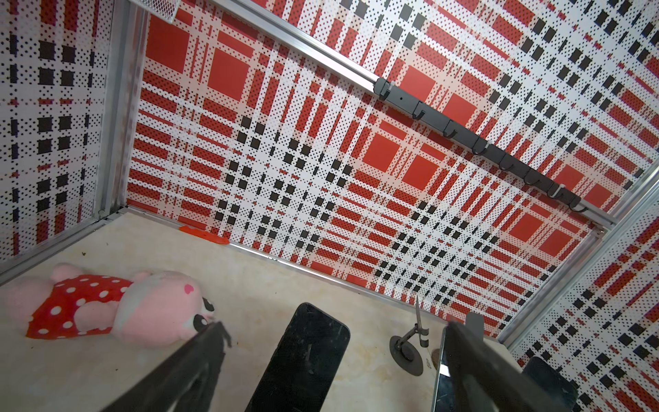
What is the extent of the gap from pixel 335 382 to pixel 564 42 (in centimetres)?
77.8

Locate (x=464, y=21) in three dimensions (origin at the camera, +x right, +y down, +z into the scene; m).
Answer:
(0.259, -0.339, 0.461)

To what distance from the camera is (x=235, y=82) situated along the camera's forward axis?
47.9 centimetres

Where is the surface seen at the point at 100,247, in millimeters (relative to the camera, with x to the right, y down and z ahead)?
(-419, 74, 413)

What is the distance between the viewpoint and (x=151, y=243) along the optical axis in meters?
0.469

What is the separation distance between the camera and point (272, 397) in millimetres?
246

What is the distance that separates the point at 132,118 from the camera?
1.576 feet

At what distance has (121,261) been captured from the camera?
1.345 feet

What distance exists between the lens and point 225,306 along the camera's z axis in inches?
16.83

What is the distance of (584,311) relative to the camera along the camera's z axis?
2.127 feet

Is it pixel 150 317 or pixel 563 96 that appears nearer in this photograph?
pixel 150 317

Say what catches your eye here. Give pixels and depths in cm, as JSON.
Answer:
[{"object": "pink plush toy", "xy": [142, 313], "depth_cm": 28.2}, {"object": "phone", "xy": [306, 356], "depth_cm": 26.2}]

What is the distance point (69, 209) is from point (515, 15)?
3.133ft

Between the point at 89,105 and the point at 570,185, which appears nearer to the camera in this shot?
the point at 89,105

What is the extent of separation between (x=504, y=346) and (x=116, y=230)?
3.558 ft

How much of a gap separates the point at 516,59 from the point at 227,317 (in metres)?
0.753

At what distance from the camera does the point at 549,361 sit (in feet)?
2.239

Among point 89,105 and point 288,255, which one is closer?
point 89,105
